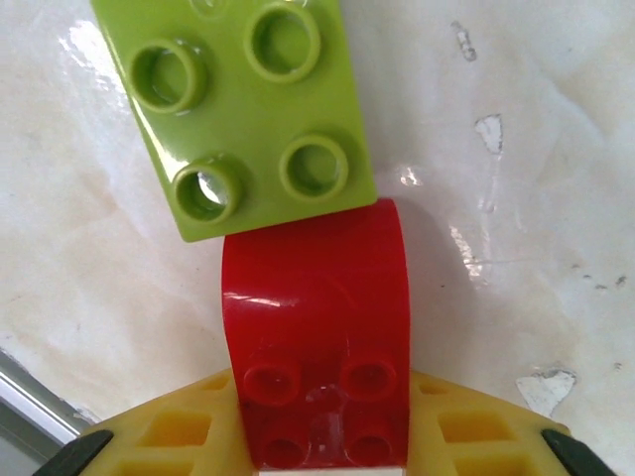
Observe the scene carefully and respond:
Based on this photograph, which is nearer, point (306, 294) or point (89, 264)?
point (306, 294)

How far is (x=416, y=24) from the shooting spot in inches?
2.56

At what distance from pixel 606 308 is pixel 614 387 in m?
0.022

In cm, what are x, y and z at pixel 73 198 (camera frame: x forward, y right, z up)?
(8.1, -5.1, 0.9)

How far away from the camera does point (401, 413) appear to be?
0.073 meters

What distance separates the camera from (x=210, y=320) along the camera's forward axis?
0.295 feet

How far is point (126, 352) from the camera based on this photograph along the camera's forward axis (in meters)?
0.095

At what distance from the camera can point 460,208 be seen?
76mm

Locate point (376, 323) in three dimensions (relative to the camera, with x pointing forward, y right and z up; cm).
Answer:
(6.6, 1.0, -1.4)

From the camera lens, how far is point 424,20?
2.55 inches

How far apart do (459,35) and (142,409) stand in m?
0.087

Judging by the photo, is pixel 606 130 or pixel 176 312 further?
pixel 176 312

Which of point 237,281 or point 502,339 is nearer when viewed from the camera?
point 237,281

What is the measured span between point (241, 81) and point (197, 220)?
0.070ft

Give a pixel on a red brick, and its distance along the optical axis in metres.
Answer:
(316, 297), 0.065 metres

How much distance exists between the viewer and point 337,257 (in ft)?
0.214

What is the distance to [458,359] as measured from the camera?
90 mm

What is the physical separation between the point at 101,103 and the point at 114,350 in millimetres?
58
